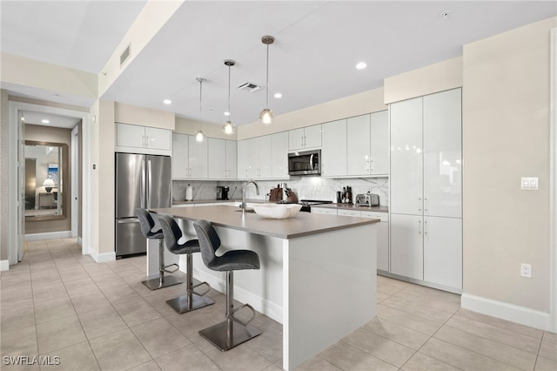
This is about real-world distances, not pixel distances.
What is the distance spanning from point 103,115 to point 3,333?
11.1 feet

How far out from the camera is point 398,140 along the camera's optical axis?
371 cm

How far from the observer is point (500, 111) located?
2691mm

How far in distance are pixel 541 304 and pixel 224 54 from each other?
149 inches

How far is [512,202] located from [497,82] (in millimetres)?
1140

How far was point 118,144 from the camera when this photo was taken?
491cm

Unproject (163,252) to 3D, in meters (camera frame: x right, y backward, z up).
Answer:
(-1.47, -3.64, -0.86)

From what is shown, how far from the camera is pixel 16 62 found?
153 inches

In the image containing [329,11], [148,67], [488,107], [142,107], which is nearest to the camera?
[329,11]

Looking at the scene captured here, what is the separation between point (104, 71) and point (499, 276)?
5.59 meters

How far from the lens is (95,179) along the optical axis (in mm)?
4930

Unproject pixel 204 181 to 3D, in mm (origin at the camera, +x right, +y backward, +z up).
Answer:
(-1748, -6715, 92)

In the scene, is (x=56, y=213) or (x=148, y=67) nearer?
(x=148, y=67)

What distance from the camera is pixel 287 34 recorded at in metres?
2.61

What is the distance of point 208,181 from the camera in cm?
682

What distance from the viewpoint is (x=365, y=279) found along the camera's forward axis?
2570 millimetres

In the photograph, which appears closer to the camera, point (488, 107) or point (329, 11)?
point (329, 11)

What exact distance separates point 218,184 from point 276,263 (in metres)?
4.66

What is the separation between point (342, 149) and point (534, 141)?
2513 millimetres

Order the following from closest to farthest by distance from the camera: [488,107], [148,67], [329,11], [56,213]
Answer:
[329,11]
[488,107]
[148,67]
[56,213]

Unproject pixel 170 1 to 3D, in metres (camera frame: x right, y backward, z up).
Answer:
(-0.90, -2.36, 1.52)

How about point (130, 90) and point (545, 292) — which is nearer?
point (545, 292)

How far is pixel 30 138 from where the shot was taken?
6.41 m
